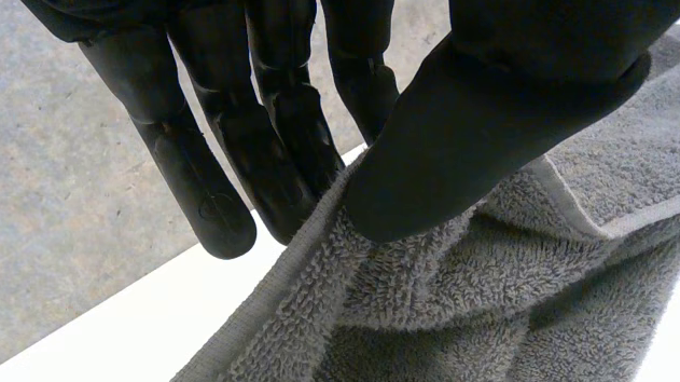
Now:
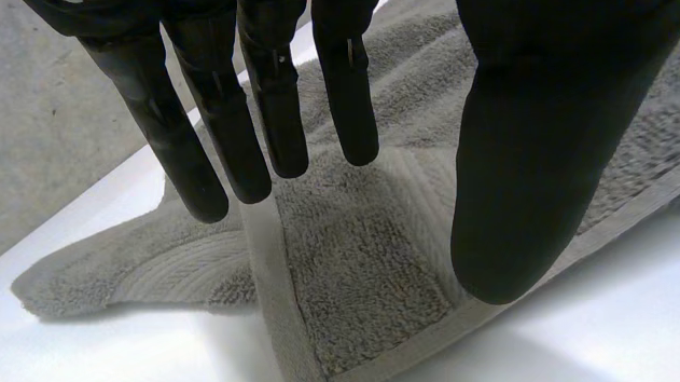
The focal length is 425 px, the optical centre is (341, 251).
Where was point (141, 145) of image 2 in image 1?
[190, 245]
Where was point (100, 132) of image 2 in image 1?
[156, 232]
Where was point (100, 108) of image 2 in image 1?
[160, 211]
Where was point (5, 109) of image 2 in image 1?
[78, 208]
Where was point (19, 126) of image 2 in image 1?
[86, 223]
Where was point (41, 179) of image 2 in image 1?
[95, 271]
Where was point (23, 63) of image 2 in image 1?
[102, 170]
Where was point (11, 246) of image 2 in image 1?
[55, 330]
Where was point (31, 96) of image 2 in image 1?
[102, 198]
